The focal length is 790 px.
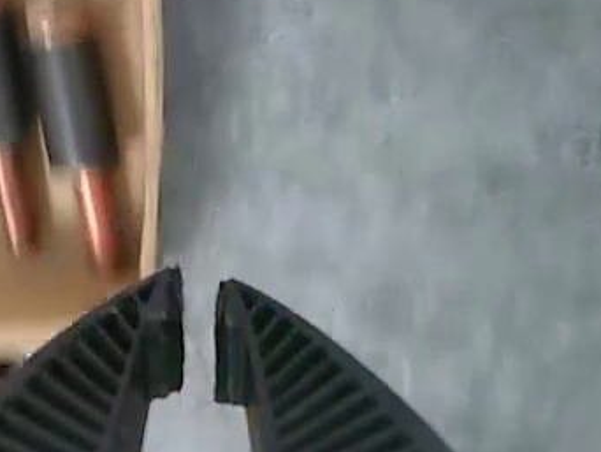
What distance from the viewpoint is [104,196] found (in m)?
0.211

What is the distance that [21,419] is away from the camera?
0.094 m

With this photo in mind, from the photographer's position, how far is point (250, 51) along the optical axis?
20.4 cm

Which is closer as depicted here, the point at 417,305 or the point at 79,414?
the point at 79,414

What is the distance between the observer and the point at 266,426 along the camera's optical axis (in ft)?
0.330

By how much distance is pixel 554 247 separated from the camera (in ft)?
0.717

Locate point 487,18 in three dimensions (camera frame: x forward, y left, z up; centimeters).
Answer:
(20.4, -4.8, 5.4)

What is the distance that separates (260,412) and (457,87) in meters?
0.129

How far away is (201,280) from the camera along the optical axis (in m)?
0.218

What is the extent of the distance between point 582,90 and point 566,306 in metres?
0.059

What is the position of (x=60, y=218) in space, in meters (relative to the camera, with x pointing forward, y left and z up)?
(0.215, 0.066, 0.002)

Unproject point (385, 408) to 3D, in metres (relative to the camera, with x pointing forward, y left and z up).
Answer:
(0.100, -0.010, -0.023)

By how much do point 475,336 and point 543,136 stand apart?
0.058 m

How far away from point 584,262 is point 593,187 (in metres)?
0.021

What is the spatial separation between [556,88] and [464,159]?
3.0 cm

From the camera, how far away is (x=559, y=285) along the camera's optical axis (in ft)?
0.726

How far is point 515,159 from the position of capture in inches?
8.37

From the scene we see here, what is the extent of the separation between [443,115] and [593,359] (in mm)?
81

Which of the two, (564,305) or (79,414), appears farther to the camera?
(564,305)

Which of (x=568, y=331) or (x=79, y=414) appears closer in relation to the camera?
(x=79, y=414)

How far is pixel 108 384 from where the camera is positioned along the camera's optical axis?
0.105 metres
